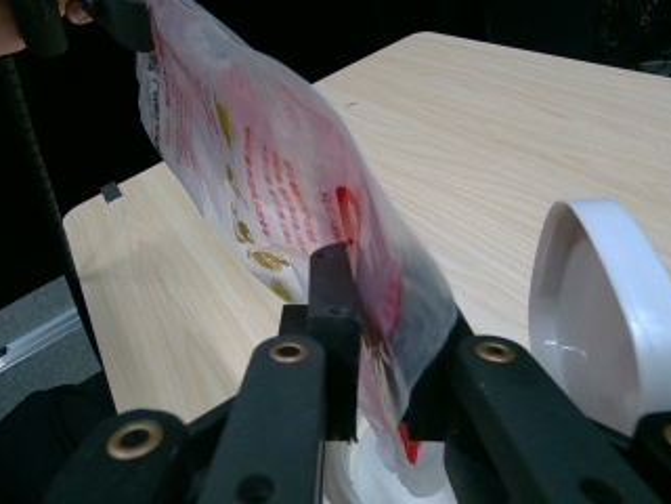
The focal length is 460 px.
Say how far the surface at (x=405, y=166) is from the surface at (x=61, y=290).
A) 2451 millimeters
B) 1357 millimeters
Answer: B) 1357 millimeters
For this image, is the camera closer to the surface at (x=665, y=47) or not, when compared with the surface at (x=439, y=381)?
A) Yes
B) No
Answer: B) No
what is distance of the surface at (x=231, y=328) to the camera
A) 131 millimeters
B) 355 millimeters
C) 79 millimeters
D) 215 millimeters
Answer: B) 355 millimeters
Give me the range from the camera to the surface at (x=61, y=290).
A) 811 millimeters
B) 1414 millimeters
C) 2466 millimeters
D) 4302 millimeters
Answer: B) 1414 millimeters
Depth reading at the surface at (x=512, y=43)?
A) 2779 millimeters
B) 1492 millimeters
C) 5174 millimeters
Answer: B) 1492 millimeters
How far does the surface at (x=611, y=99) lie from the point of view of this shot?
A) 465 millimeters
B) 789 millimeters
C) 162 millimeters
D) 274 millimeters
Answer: A) 465 millimeters
